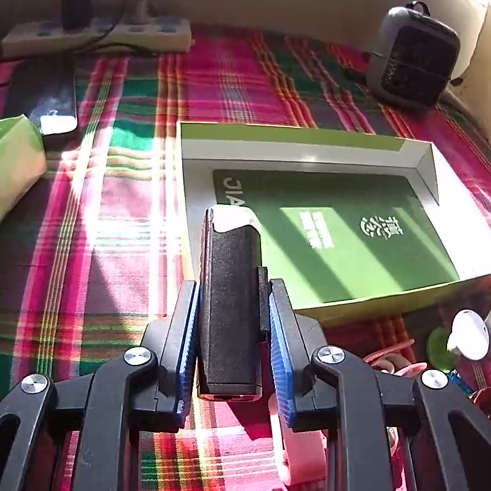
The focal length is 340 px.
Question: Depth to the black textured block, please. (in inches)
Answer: 4.1

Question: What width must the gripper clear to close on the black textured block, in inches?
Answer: 0.9

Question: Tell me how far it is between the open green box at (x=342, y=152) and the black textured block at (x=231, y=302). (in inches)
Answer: 8.4

